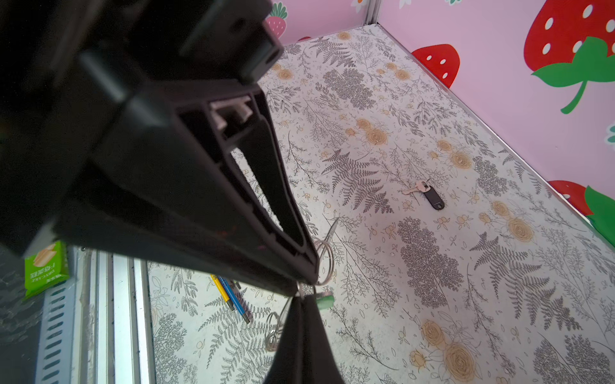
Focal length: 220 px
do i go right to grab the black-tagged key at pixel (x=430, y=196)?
yes

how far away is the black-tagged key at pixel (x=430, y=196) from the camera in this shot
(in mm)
roughly 396 mm

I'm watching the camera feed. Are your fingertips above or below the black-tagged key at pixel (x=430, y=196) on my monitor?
below

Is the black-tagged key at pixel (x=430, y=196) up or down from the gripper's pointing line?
down

